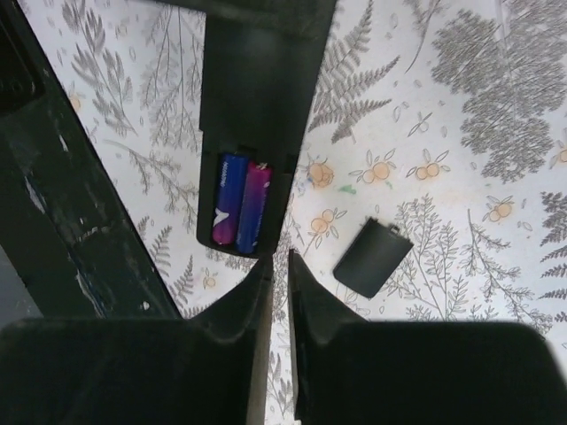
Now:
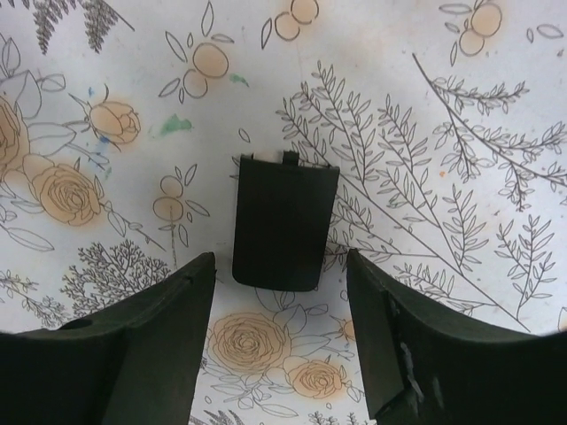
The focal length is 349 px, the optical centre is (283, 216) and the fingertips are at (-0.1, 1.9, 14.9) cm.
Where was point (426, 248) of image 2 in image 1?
[434, 301]
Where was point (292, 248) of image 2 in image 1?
[371, 272]
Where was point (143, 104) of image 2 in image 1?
[338, 173]
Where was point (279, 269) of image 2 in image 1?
[359, 279]
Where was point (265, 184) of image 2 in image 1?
[376, 235]
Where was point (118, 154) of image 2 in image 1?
[311, 189]
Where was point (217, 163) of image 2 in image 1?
[357, 215]
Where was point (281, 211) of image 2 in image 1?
[376, 251]
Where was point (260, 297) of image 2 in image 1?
[337, 290]
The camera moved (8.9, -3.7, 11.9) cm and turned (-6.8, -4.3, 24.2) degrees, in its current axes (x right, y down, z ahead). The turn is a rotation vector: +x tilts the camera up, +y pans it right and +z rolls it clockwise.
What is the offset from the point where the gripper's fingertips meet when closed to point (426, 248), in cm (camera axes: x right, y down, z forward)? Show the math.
Same point in image 1: (434, 301)
Lens distortion: small
Corrected for the turn = (434, 301) rotated by (6.8, 4.3, -24.2) degrees = (478, 186)
Disparity in y = 186 − 248 = -62 px
Pixels from centre = 186 − 216 = -30 px
Depth = (focal length × move down − pixels from centre × move ahead) ÷ disparity = (349 × (-3.7) − (-30) × 11.9) ÷ (-62) = (-1291.3 − (-357)) ÷ (-62) = -934.3 ÷ (-62) = 15.1 cm
Right of the camera = (x − centre x) × depth ÷ focal length = (426 − 283) × 15.1 ÷ 349 = 6.2 cm
Down from the camera = (y − centre y) × depth ÷ focal length = (248 − 216) × 15.1 ÷ 349 = 1.4 cm
Offset = (right, down, depth) − fingertips = (6.2, 1.4, 15.1) − (-0.1, 1.9, 14.9) = (6.3, -0.5, 0.2) cm
Would the fingertips close on that exact spot? no
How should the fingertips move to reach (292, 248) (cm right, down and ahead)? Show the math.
Same point in image 1: (371, 272)
Lens distortion: small
Corrected for the turn = (371, 272) rotated by (6.8, 4.3, -24.2) degrees = (405, 185)
Disparity in x = 405 − 292 = 113 px
Pixels from centre = 405 − 283 = 122 px
Depth = (focal length × move right − pixels from centre × move ahead) ÷ disparity = (349 × 8.9 − 122 × 11.9) ÷ 113 = (3106.1 − 1451.8) ÷ 113 = 1654.3 ÷ 113 = 14.6 cm
Right of the camera = (x − centre x) × depth ÷ focal length = (292 − 283) × 14.6 ÷ 349 = 0.4 cm
Down from the camera = (y − centre y) × depth ÷ focal length = (248 − 216) × 14.6 ÷ 349 = 1.3 cm
Offset = (right, down, depth) − fingertips = (0.4, 1.3, 14.6) − (-0.1, 1.9, 14.9) = (0.5, -0.6, -0.3) cm
Would the fingertips close on that exact spot? yes
